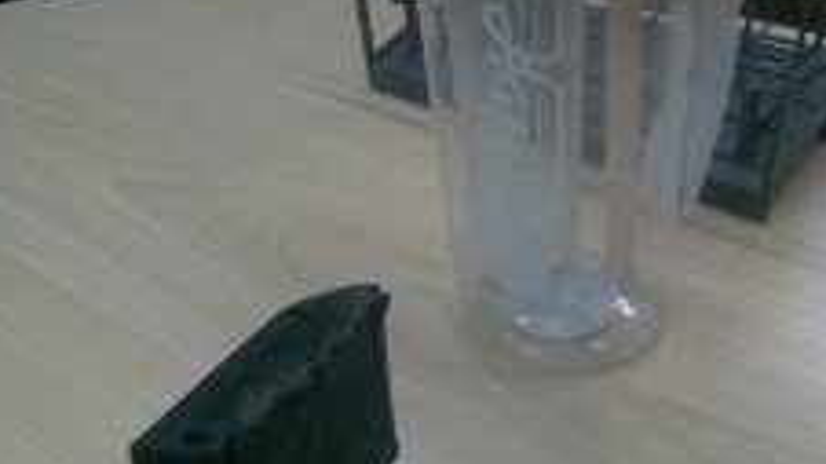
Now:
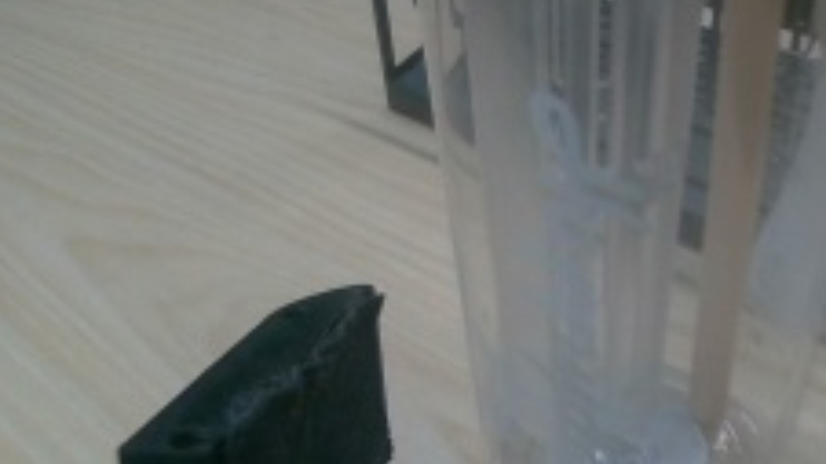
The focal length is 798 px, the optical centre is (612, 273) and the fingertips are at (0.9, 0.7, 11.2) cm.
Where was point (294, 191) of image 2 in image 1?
[297, 147]
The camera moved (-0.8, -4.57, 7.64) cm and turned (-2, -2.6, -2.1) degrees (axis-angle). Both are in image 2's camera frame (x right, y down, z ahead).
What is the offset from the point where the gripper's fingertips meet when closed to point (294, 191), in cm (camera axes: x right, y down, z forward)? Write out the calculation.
In image 1: (297, 147)
Lens distortion: small
With the camera's turn undone = (297, 147) rotated by (2, 2.6, 2.1) degrees = (342, 110)
Shift in y = 110 − 191 = -81 px
Pixels from centre = 110 − 273 = -163 px
Depth = (focal length × move down − pixels from centre × move ahead) / shift = (798 × (-4.57) − (-163) × 7.64) / (-81) = (-3646.86 − (-1245.32)) / (-81) = -2401.54 / (-81) = 29.6 cm
Right of the camera = (x − centre x) × depth / focal length = (294 − 612) × 29.6 / 798 = -11.8 cm
Down from the camera = (y − centre y) × depth / focal length = (191 − 273) × 29.6 / 798 = -3.0 cm
From the fingertips = (right, down, depth) − fingertips = (-11.8, -3.0, 29.6) − (0.9, 0.7, 11.2) = (-12.7, -3.7, 18.4) cm
Between the fingers? no
